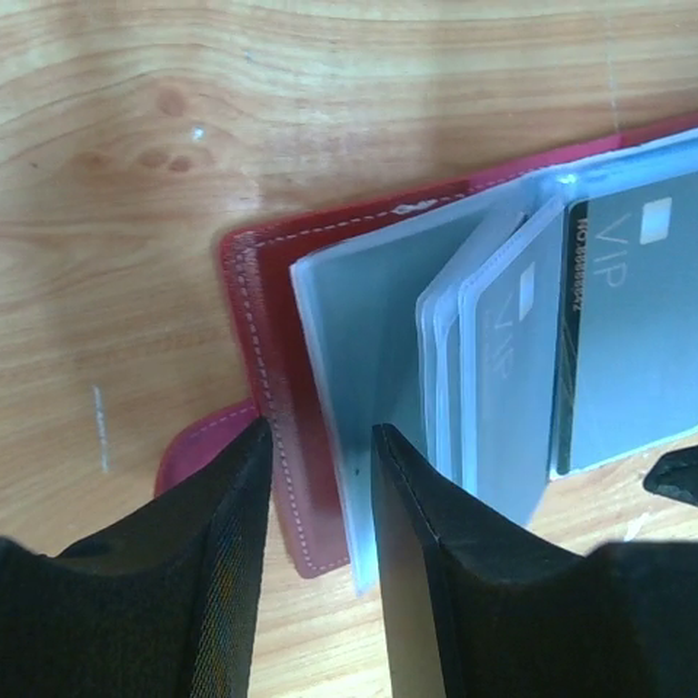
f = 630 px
* **the card holder @ (262,250) depth along approach from the jaw tips:** 2.2 cm
* **fingertip-to-card holder @ (262,250) lateral offset:** Left 1.3 cm
